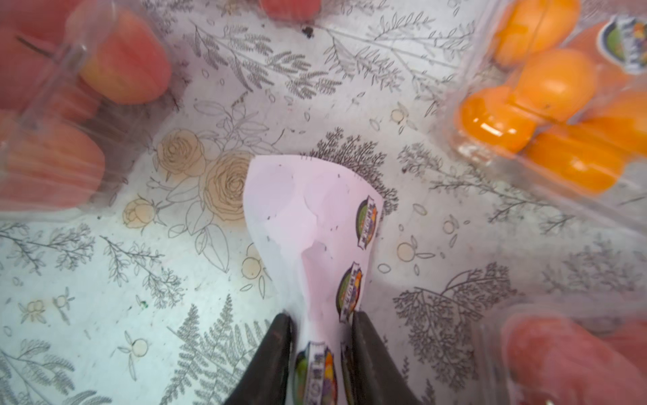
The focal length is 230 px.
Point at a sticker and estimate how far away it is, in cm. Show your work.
Position in the image: (315, 378)
Edges: (294, 373), (335, 373)
Span in the image = 335 − 294 = 41 px
Actual span ≈ 1.3 cm
Depth = focal length × actual span / span in the image = 230 × 1.3 / 41 = 7.3 cm
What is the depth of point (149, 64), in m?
0.12
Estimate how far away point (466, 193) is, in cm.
12.2
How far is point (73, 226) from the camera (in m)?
0.13
